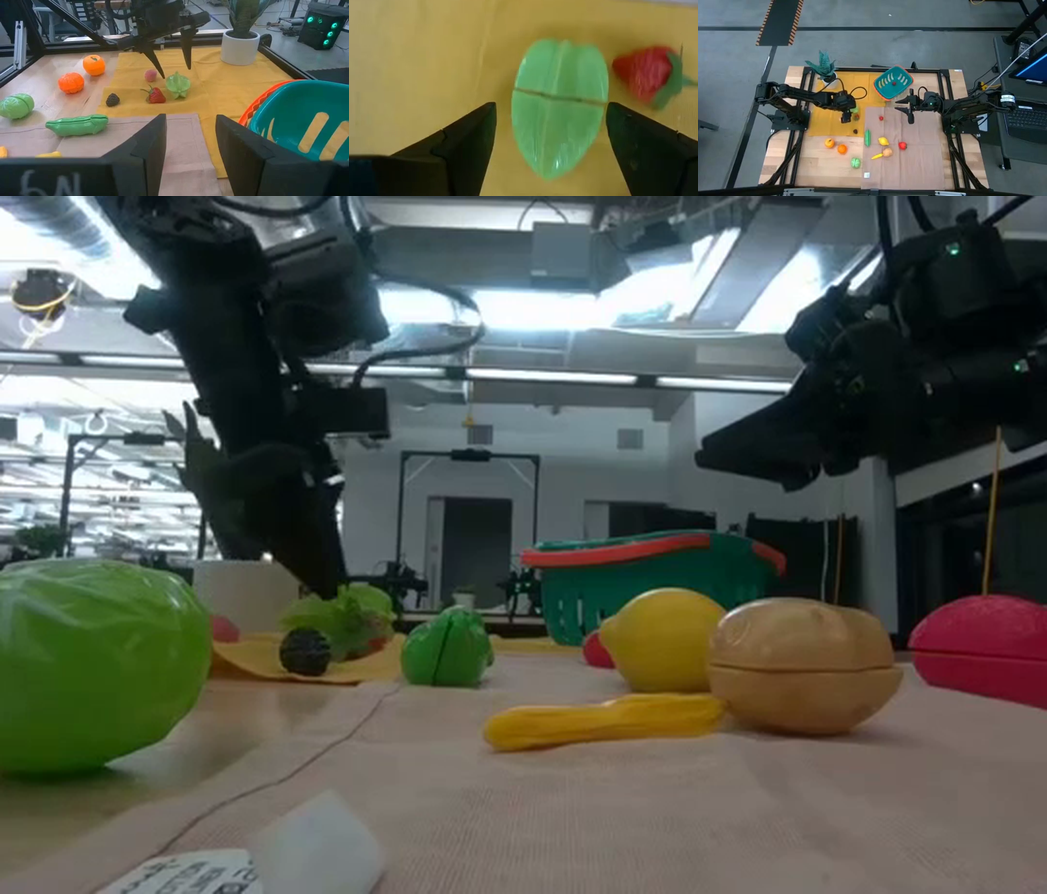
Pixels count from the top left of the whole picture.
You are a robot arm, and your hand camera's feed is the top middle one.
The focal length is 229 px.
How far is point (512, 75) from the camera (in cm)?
15.5
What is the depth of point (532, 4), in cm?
15.8
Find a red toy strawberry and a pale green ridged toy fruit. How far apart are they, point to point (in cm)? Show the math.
Red toy strawberry: at (648, 75), depth ≈ 11.7 cm
Pale green ridged toy fruit: at (560, 113), depth ≈ 11.2 cm
Offset across the image ≈ 4.9 cm
Depth offset = 11.7 - 11.2 = 0.5 cm
Straight-line distance = √(offset across the image² + depth offset²) = √(4.9² + 0.5²) = 4.9 cm
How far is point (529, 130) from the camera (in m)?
0.118
